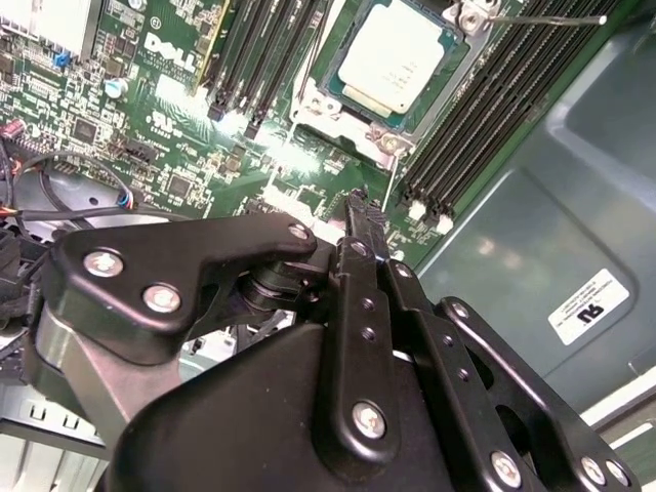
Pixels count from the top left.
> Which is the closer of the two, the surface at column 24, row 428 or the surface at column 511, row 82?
The surface at column 511, row 82.
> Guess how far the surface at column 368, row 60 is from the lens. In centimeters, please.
20.1 cm.
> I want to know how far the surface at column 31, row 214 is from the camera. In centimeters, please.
23.3 cm.
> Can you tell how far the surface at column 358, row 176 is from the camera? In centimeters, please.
24.4 cm.
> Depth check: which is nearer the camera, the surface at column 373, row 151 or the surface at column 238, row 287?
The surface at column 238, row 287.
